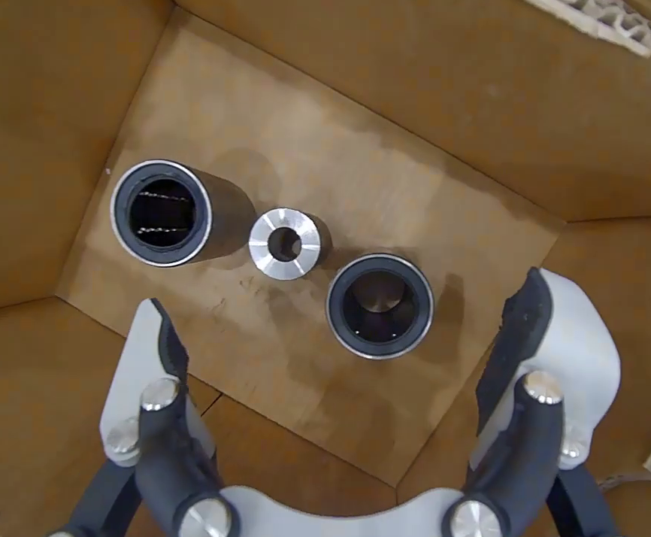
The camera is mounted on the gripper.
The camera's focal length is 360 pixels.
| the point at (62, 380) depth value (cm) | 19.9 |
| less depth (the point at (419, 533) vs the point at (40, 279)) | point at (419, 533) |
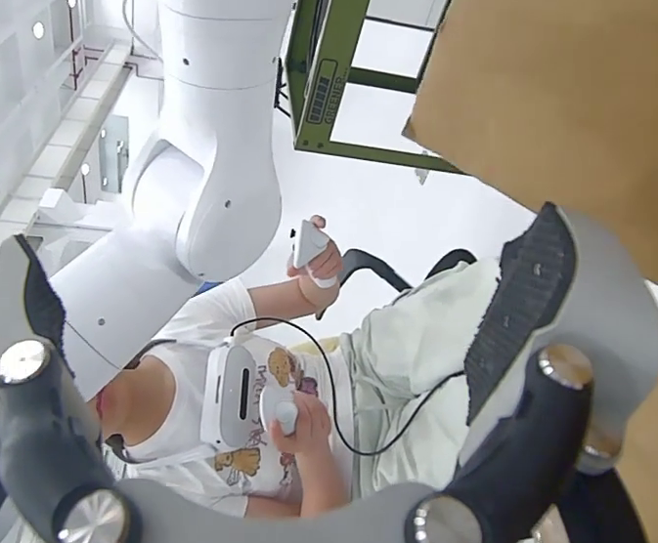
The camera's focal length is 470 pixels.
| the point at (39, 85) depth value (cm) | 525.6 |
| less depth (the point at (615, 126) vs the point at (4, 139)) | point at (615, 126) |
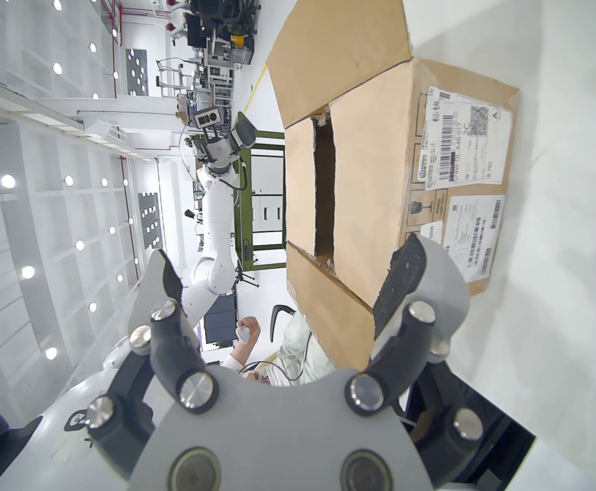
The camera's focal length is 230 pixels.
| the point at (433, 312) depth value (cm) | 7.4 |
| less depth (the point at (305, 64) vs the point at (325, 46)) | point at (325, 46) |
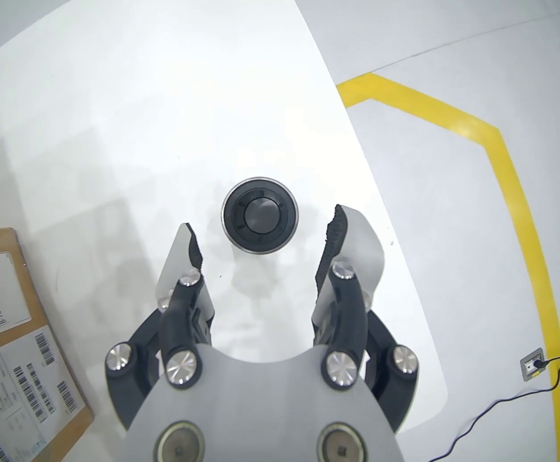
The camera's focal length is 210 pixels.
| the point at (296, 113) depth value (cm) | 19.8 |
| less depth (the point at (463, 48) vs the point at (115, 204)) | point at (115, 204) |
